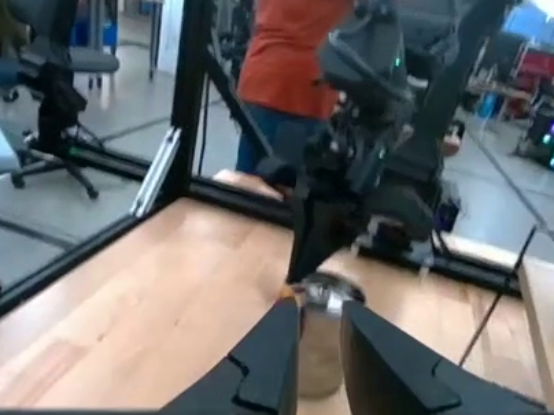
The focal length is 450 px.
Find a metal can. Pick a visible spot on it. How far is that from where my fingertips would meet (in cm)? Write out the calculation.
Where the fingertips would meet: pixel (325, 320), depth ~ 10.9 cm
Metal can: pixel (325, 289), depth ~ 39.6 cm
Ahead = object depth - fingertip depth = 39.6 - 10.9 = 28.7 cm
Right of the fingertips ~ 2.8 cm
Down from the fingertips ~ 2.2 cm
Distance = sqrt(ahead**2 + right**2 + down**2) = sqrt(28.7**2 + 2.8**2 + 2.2**2) = 28.9 cm
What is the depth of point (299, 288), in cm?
40.4
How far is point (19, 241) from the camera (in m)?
1.980
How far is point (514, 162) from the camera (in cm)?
487.2
